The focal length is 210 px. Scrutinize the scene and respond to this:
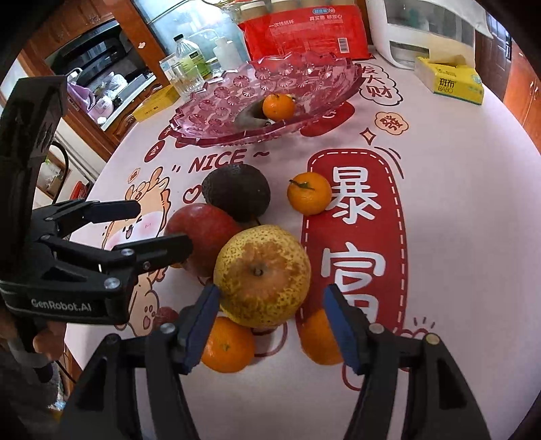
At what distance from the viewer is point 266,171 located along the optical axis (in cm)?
23.2

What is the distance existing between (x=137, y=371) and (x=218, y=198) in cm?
22.5

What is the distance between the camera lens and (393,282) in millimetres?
142

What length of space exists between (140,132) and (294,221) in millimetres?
577

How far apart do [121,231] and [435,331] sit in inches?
16.62

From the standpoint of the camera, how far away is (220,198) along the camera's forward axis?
0.176 metres

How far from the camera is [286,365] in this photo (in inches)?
5.45

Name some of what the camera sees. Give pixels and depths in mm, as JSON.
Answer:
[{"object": "yellow speckled pear", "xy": [262, 276], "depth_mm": 117}]

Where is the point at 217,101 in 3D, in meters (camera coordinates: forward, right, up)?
(0.293, -0.092, 0.226)

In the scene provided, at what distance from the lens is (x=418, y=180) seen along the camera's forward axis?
0.171 meters

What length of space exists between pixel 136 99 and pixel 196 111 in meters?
1.493

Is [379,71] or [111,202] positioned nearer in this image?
[111,202]

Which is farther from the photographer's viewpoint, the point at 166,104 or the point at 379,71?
the point at 166,104

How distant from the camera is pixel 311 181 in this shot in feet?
0.547

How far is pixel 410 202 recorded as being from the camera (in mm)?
164

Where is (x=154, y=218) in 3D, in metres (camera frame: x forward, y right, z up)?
(0.258, -0.164, 0.020)

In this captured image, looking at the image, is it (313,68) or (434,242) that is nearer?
(434,242)

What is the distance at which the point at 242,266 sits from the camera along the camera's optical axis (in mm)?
118
